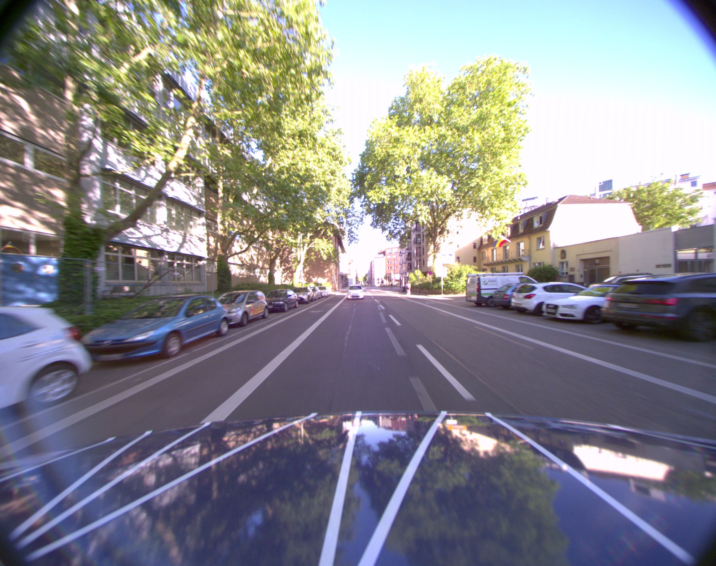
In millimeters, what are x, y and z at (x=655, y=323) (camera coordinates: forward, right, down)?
(6365, 7500, 957)

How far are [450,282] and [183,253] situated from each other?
84.7ft

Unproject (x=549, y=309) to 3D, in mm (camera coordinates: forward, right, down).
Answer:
(9842, 7451, 913)

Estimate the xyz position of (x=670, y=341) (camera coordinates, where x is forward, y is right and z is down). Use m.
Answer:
(6.71, 8.30, 1.48)

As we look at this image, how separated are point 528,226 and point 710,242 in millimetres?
19253

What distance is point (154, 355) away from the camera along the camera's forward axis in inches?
214

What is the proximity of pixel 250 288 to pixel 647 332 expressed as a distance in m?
23.3

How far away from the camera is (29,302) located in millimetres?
10537

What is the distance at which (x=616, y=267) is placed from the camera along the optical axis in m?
23.4

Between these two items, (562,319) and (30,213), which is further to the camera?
(30,213)

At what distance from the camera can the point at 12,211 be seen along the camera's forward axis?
9.99m

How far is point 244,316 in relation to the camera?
1034 centimetres

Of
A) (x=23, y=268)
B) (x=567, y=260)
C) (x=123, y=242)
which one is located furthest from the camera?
(x=567, y=260)

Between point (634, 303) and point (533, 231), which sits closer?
point (634, 303)

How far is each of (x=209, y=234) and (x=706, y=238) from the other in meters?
38.2

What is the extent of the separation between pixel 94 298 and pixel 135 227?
3.10 m

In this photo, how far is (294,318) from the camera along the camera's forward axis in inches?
514

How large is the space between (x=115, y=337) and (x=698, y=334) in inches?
531

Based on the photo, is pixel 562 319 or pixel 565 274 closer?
pixel 562 319

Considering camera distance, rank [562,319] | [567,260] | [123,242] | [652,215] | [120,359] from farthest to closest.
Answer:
[652,215] → [567,260] → [123,242] → [562,319] → [120,359]

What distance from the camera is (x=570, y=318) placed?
912 cm

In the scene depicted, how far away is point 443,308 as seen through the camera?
52.4 ft

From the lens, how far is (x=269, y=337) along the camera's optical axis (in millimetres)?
8570
